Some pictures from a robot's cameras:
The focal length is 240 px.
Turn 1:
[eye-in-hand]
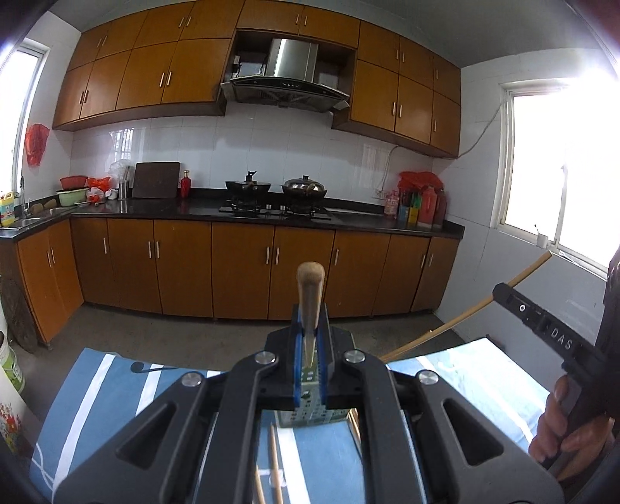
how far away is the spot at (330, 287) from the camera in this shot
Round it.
About 1.6 m from the camera.
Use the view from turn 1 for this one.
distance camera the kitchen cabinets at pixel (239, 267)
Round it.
The depth is 1.4 m.
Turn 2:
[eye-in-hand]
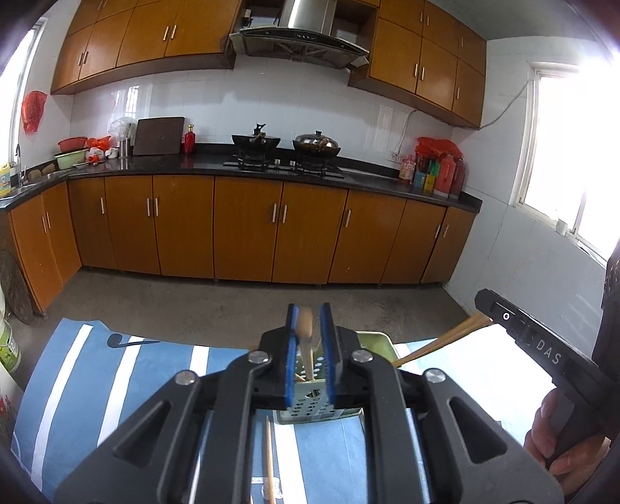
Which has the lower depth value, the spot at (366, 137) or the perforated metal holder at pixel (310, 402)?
The perforated metal holder at pixel (310, 402) is nearer the lens.
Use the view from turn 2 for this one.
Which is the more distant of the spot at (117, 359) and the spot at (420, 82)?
The spot at (420, 82), by depth.
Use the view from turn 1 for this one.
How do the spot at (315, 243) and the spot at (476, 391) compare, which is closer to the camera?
I'd say the spot at (476, 391).
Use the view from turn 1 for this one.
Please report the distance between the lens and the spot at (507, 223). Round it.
That's 1.4 m.
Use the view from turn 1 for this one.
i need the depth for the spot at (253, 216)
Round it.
Close to 1.4 m.
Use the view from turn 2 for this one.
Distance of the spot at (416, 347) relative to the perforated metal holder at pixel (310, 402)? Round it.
My estimate is 0.3 m.
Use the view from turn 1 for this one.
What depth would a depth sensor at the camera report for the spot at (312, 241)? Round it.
It's roughly 1.5 m from the lens.
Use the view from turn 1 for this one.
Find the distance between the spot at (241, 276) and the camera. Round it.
Estimated at 1.4 m.
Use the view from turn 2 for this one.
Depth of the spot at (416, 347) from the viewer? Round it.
Maybe 0.5 m.
